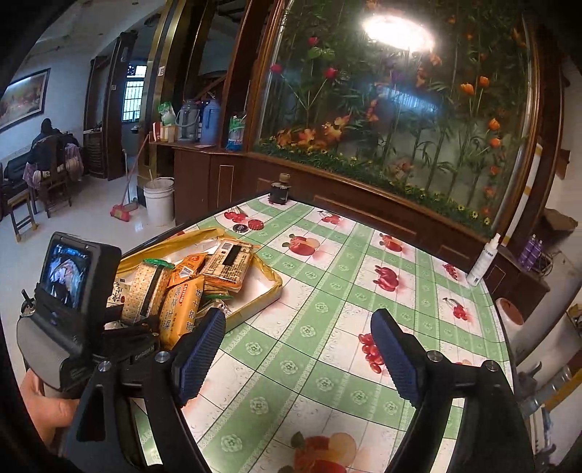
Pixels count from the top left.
In this image, the depth of pixel (311,403) is roughly 221 mm.
The z-distance from the camera to pixel (359,342) is 310 mm.
The distance of pixel (359,342) from pixel (411,143) is about 1234 mm.
Of pixel (273,61) and pixel (370,342), the camera is farther from pixel (273,61).
The range from the camera to pixel (253,377) is 237 mm.
The photo places pixel (385,178) at a depth of 1234 mm.
